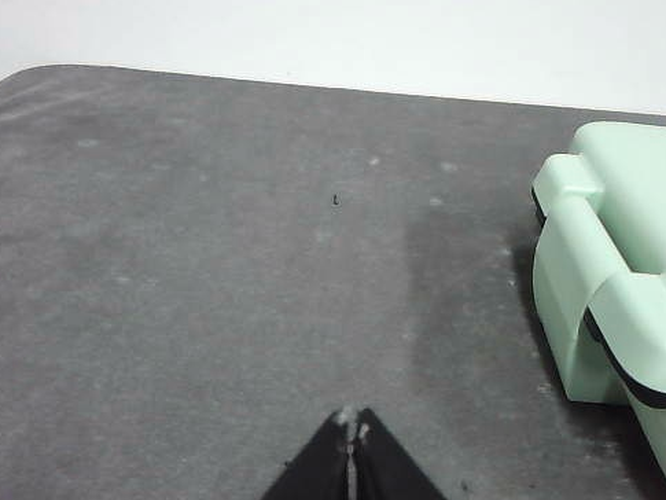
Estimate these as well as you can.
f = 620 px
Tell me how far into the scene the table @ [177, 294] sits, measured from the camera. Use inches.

about 13.7 inches

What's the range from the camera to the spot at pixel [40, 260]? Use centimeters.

about 36.8 centimeters

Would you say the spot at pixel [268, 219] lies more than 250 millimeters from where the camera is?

yes

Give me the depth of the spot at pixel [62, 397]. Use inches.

about 10.9 inches

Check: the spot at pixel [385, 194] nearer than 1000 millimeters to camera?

yes

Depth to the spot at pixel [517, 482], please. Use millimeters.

about 250 millimeters

